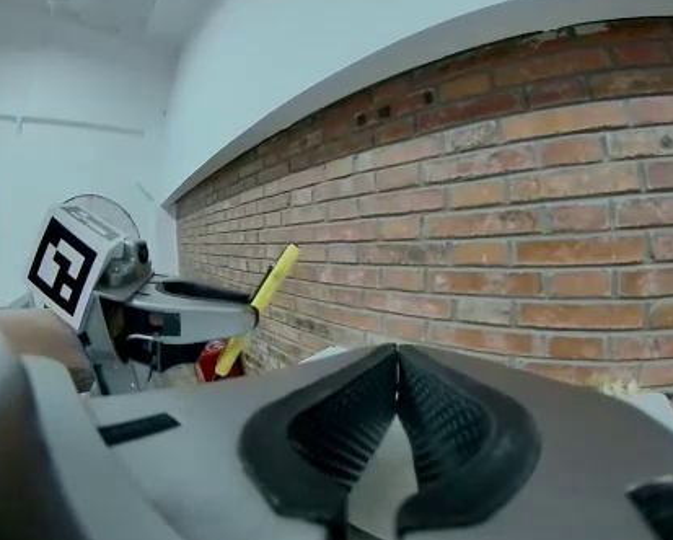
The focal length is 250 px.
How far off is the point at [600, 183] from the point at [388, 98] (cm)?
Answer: 49
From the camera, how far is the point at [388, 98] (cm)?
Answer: 49
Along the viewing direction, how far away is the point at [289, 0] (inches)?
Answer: 20
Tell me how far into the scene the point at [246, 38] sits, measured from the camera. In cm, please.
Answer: 72
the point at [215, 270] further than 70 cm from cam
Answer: Yes
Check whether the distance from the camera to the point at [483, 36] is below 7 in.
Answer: No
